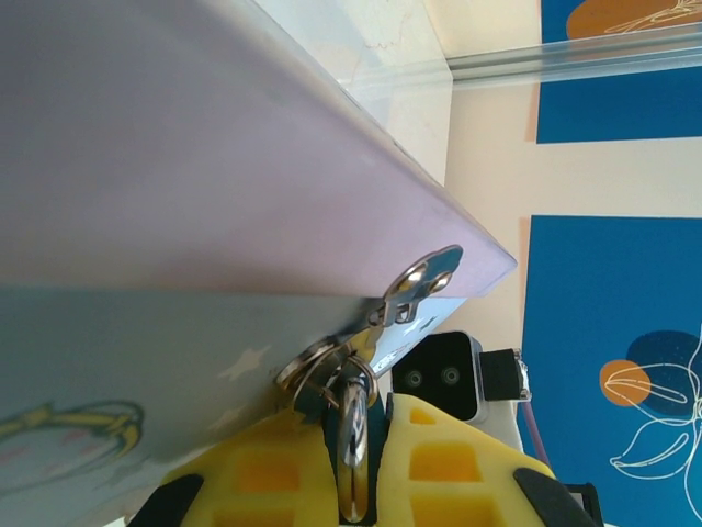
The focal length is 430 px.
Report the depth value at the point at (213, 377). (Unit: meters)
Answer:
0.068 m
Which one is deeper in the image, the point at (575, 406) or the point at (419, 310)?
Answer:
the point at (575, 406)
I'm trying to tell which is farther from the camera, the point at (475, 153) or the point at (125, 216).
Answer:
the point at (475, 153)
